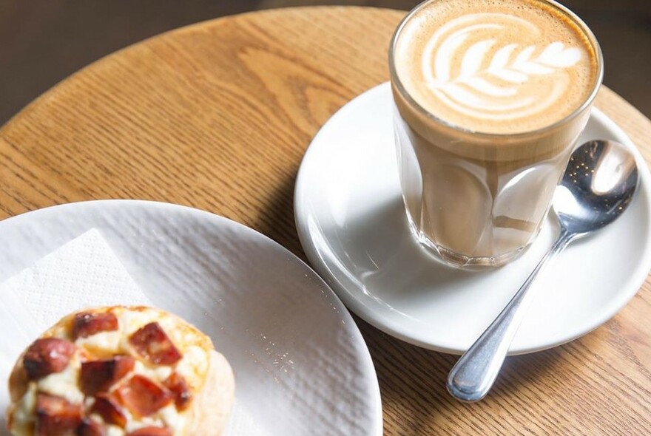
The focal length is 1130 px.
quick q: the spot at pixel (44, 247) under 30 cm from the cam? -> No.
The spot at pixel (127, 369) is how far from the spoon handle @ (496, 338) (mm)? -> 143 mm.
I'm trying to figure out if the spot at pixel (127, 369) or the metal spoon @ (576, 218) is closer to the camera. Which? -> The spot at pixel (127, 369).
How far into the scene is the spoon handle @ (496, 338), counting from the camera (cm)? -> 44.1 cm.
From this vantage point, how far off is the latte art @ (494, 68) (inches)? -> 18.1 in.
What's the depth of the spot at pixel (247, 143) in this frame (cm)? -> 54.1 cm.
